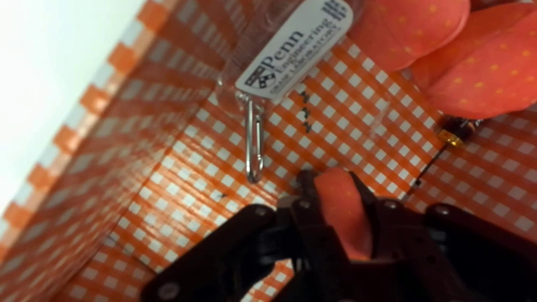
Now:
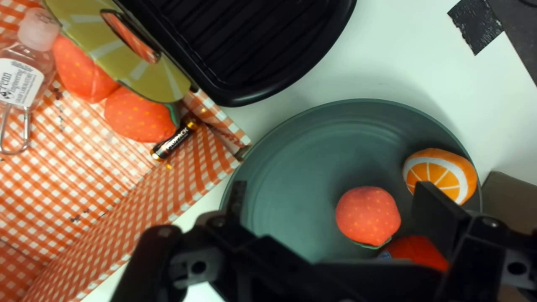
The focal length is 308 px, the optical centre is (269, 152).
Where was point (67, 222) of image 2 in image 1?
hidden
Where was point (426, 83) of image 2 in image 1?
out of view
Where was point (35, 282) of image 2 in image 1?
out of view
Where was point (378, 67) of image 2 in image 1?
out of view
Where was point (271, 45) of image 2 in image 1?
out of view
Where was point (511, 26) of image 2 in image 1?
out of view
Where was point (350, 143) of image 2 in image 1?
out of view
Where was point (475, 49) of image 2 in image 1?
out of view
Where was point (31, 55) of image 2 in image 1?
out of view
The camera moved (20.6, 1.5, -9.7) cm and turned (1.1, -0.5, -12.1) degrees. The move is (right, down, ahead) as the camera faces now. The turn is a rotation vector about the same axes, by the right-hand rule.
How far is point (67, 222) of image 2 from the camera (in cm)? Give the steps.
Same point in image 1: hidden, so can't triangulate
Estimated depth ≈ 29.4 cm
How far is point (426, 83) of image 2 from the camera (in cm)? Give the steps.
Same point in image 1: out of view, so can't triangulate
Estimated depth ≈ 29.0 cm
